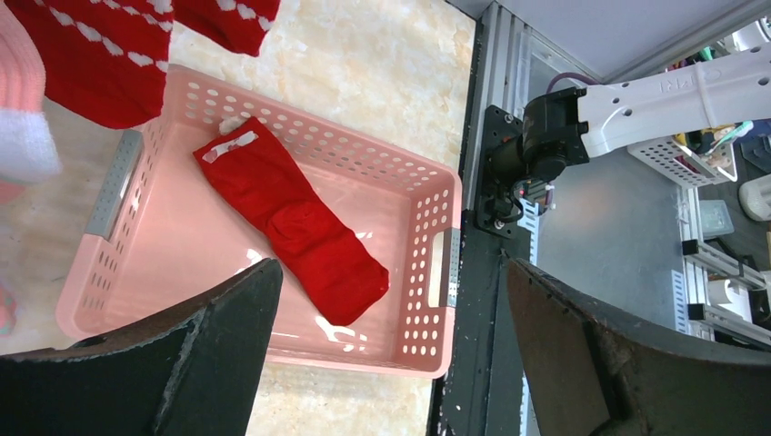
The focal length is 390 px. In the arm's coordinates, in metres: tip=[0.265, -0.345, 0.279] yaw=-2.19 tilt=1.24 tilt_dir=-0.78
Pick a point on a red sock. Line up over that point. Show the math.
Red sock: pixel (250, 168)
Spot straight below the gripper: (271, 318)
Gap right in the picture: about -0.038 m
Gap up in the picture: about 0.135 m
Picture right, in the arm's axes = (cos(yaw), sin(yaw)) = (cos(-2.19), sin(-2.19)) = (-0.580, -0.814)
Picture up, in the arm's axes = (-sin(yaw), cos(yaw)) = (0.814, -0.580)
Move = gap right * picture right + gap up * picture up = -0.038 * (-0.580, -0.814) + 0.135 * (0.814, -0.580) = (0.132, -0.047) m
Target = tip + move = (0.265, -0.345) + (0.132, -0.047) = (0.397, -0.392) m
Length of the move = sqrt(0.132^2 + (-0.047)^2) = 0.140 m
Lined up before moving (within 0.02 m)? 0.140 >= 0.02, so no
